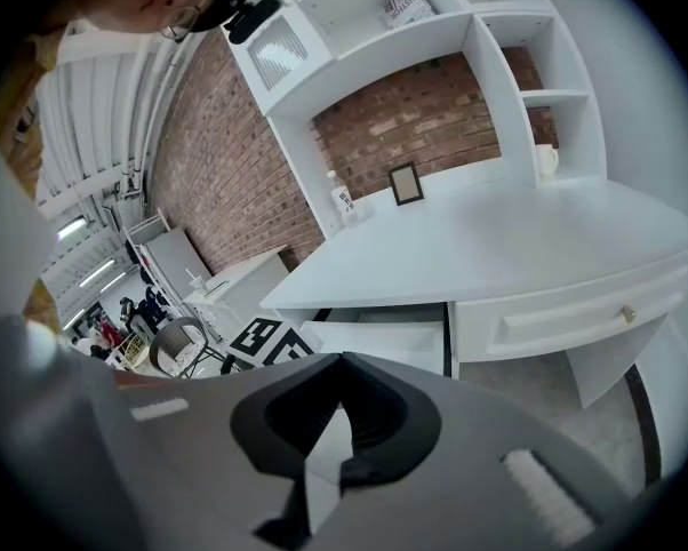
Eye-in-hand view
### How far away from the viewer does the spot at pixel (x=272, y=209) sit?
Approx. 1.009 metres.

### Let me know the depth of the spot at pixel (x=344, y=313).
Approx. 0.586 metres.

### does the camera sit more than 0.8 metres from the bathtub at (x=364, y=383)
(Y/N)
Not in the image.

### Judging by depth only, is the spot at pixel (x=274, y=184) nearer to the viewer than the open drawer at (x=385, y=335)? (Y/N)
N.

